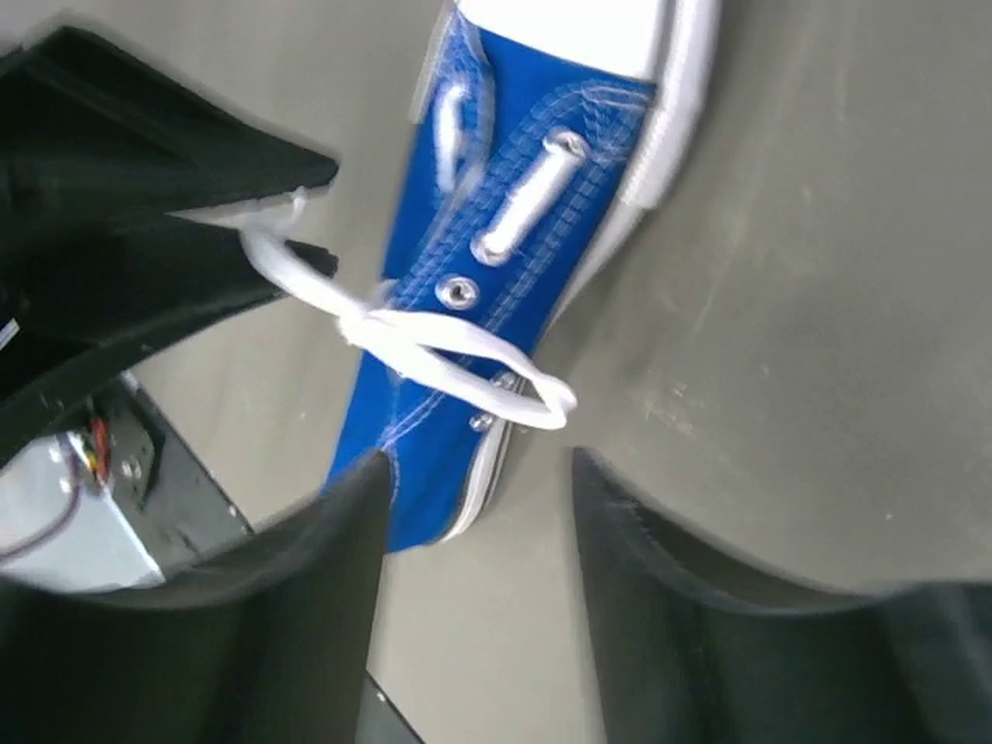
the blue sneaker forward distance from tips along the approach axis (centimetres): 7.8
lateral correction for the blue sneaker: right
